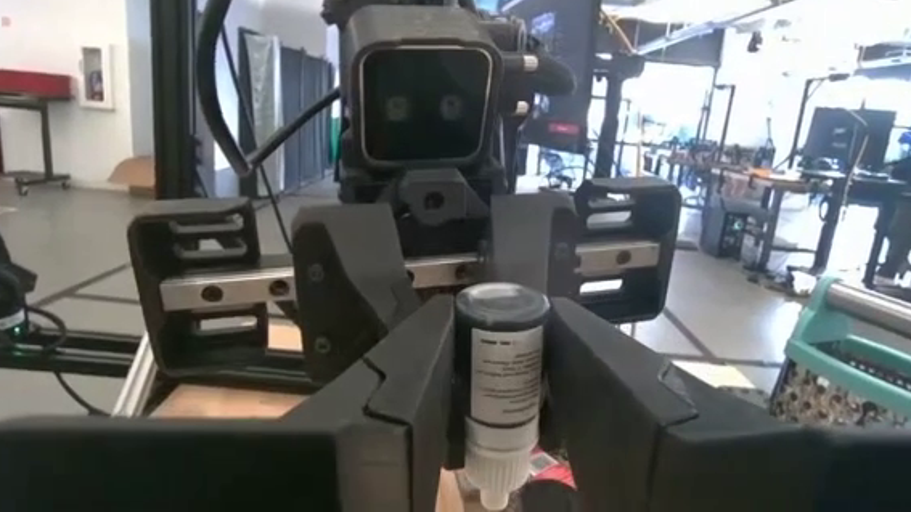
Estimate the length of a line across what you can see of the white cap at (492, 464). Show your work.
True span ≈ 1.3 cm
Opposite edges: (465, 464), (529, 464)
Span in pixels = 529 - 465 = 64 px
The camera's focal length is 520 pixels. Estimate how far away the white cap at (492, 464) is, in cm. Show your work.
Distance = focal length × true span / span in pixels = 520 × 1.3 / 64 = 10.6 cm
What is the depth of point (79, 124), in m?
5.01
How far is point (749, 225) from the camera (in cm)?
461.3
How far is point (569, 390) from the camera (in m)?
0.09
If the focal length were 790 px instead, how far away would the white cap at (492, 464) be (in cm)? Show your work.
Distance = focal length × true span / span in pixels = 790 × 1.3 / 64 = 16.0 cm
